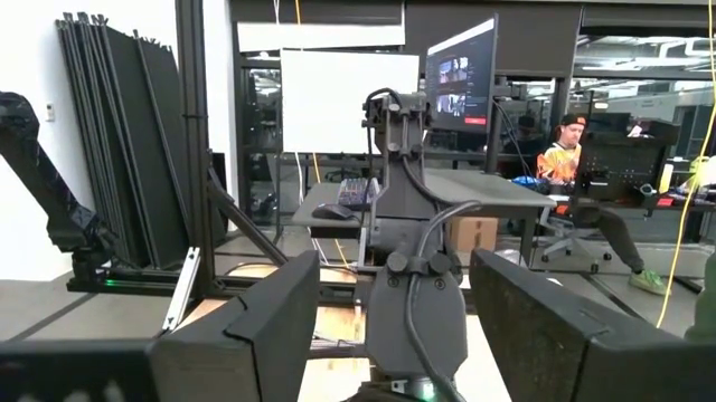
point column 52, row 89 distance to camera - 241.0 centimeters
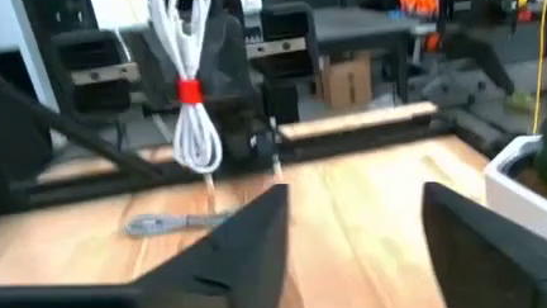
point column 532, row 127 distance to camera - 263.7 centimeters
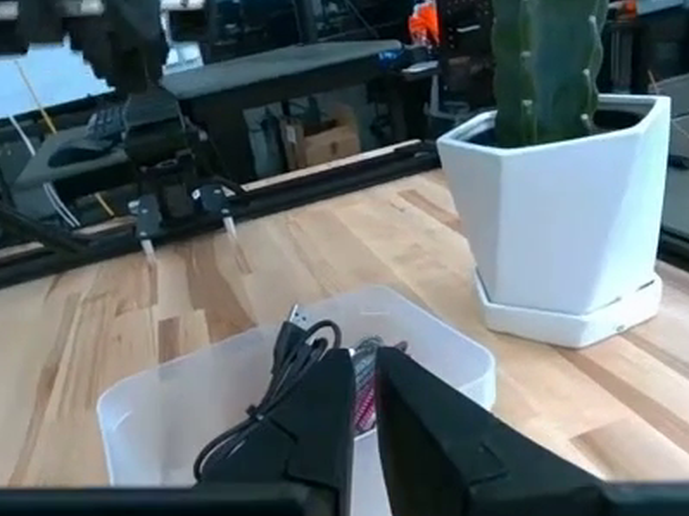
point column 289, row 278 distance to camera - 56.9 centimeters
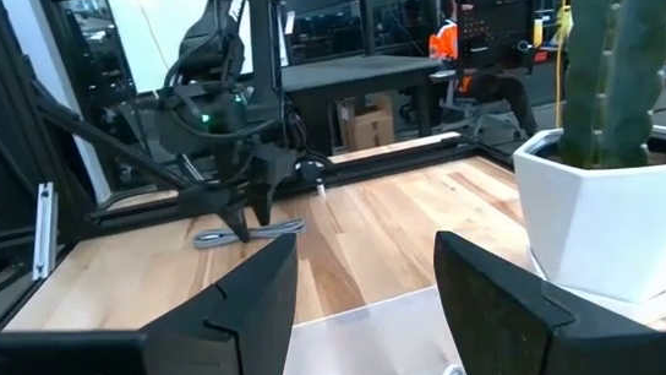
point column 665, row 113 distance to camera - 360.4 centimeters
